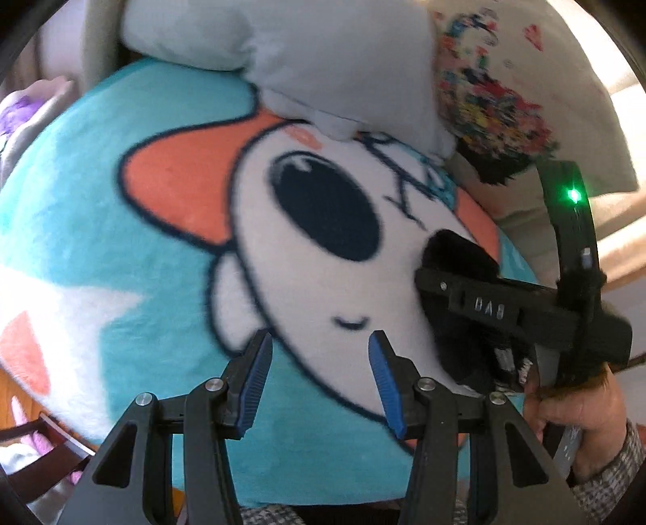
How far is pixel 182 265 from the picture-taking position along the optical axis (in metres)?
0.122

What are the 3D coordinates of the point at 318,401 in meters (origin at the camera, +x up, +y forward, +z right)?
(-0.078, 0.135, -0.002)

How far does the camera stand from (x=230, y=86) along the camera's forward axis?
177 millimetres

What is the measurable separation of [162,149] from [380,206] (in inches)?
7.26

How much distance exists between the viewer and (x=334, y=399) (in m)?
0.139

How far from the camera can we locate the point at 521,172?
0.692ft

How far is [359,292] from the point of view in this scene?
0.562 ft

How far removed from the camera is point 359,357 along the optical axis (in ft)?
0.511

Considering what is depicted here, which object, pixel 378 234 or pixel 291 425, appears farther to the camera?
pixel 378 234

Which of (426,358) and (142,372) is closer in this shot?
(142,372)

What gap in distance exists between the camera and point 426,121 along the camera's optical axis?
222 millimetres

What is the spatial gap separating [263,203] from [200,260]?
0.057 metres

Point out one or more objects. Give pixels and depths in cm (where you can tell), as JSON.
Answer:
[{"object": "dark wooden chair", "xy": [42, 474]}, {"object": "blanket", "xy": [133, 291], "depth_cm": 10.5}, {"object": "pants", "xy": [460, 258]}, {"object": "pale grey plush pillow", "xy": [315, 53]}, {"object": "floral-print pillow", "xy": [513, 89]}]

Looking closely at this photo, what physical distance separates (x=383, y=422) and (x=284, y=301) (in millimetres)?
111

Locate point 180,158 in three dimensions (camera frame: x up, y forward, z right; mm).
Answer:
(76, 137, -96)

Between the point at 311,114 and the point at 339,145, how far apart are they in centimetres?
4.1

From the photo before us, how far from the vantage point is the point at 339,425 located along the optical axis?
13.5 cm
